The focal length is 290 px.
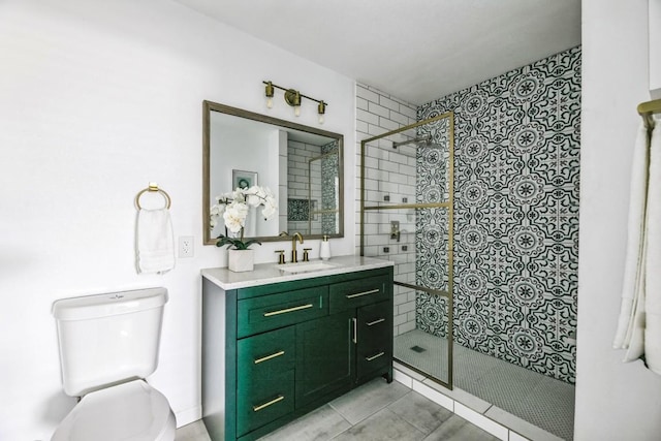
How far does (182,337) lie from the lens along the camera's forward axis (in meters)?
1.76

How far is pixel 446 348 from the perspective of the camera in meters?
2.26

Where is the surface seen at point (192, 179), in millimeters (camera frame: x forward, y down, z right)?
(1809, -257, -858)

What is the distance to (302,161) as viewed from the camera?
2332 mm

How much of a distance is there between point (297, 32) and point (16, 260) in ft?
6.66

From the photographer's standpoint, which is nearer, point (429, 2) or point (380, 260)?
point (429, 2)

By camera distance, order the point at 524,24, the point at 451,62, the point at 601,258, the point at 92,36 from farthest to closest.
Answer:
the point at 451,62, the point at 524,24, the point at 92,36, the point at 601,258

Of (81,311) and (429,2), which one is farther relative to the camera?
(429,2)

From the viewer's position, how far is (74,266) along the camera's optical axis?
1.47 metres

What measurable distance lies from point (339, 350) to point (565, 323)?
172cm

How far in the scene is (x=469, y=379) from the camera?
223cm

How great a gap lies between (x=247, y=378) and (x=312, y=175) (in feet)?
4.93

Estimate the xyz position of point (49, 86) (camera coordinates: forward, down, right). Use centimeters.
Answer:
(141, -65, -136)

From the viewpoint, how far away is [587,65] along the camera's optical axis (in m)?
1.25

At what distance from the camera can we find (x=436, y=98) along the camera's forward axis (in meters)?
3.02

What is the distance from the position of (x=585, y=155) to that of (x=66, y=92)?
2.45 m

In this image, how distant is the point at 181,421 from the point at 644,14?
2.97m

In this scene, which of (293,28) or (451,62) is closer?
(293,28)

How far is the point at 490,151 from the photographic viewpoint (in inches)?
102

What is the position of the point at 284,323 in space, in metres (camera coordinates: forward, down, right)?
(1.65, 0.59, -0.26)

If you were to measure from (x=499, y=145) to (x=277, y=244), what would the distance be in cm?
208

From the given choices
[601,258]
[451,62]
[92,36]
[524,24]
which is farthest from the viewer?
[451,62]

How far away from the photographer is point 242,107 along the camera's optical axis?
2012 millimetres
